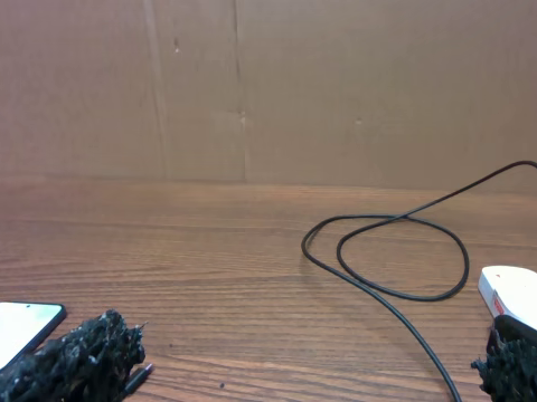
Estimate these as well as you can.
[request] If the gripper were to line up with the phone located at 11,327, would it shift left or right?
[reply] left
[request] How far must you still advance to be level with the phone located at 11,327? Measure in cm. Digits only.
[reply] 17.5
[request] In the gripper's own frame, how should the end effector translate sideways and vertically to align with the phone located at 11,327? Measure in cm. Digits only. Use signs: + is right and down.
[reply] (-27.5, 17.0)
